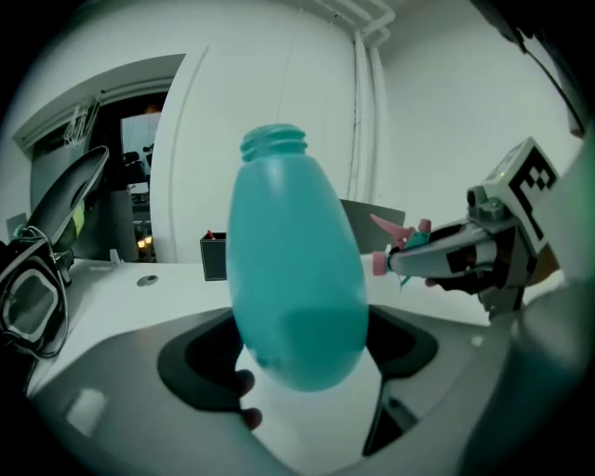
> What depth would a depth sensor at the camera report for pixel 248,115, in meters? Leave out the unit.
0.503
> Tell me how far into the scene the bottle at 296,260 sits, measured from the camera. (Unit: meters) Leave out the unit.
0.048
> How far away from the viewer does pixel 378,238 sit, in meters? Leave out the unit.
0.646
